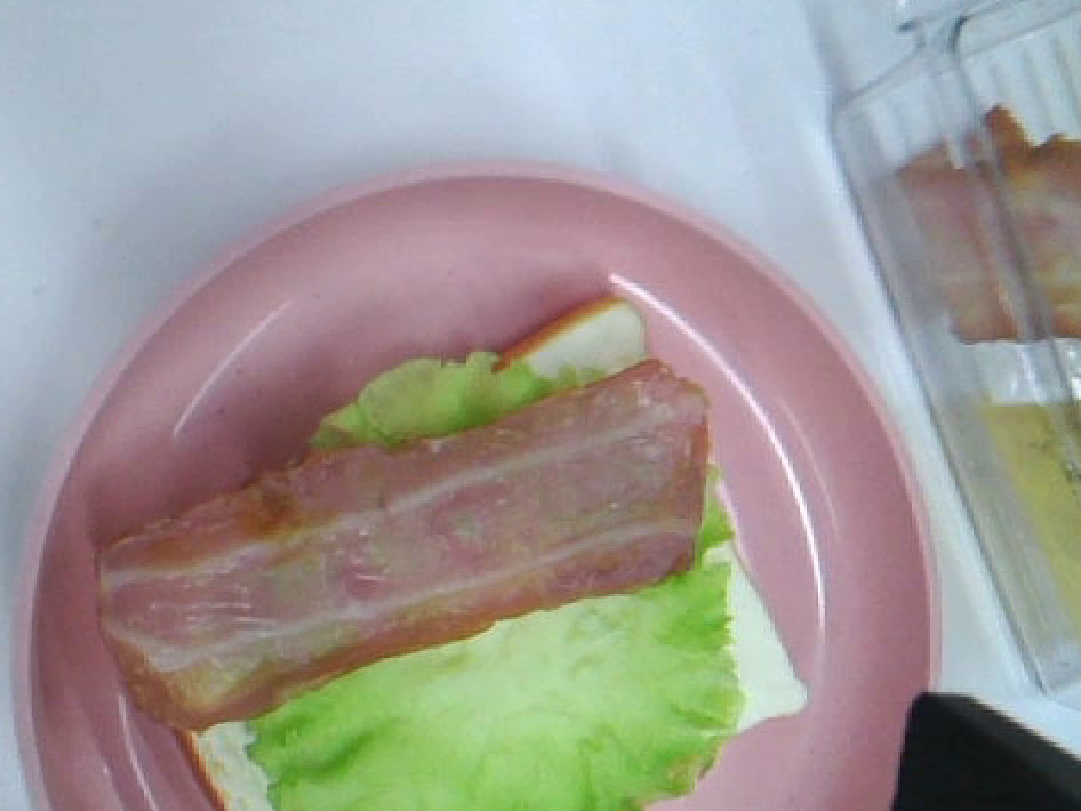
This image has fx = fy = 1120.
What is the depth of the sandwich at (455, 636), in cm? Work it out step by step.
Actual size ≈ 12.8 cm
Opposite edges: (210, 792), (714, 473)
Size in the image = √((714 - 210)² + (792 - 473)²) = 596 px
Depth = focal length × actual size / size in the image = 1120 × 12.8 / 596 = 24.1 cm
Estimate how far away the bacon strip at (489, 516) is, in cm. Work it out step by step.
Actual size ≈ 13.0 cm
Opposite edges: (107, 643), (706, 445)
Size in the image = √((706 - 107)² + (643 - 445)²) = 631 px
Depth = focal length × actual size / size in the image = 1120 × 13.0 / 631 = 23.1 cm
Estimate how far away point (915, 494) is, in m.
0.265
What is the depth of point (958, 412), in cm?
29.4
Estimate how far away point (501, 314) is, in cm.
26.2
